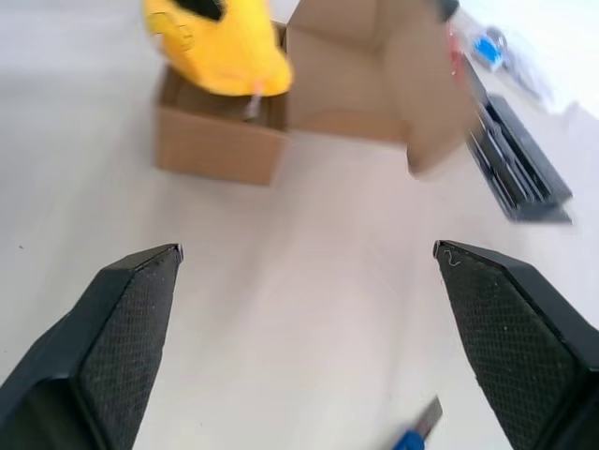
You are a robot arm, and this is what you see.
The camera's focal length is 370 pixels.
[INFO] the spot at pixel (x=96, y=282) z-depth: 0.071 meters
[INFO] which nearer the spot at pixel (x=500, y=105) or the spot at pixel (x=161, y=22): the spot at pixel (x=161, y=22)
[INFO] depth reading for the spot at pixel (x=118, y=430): 0.064 meters
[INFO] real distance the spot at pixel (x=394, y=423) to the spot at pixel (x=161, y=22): 0.272 meters
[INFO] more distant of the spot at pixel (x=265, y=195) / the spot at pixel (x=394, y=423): the spot at pixel (x=265, y=195)
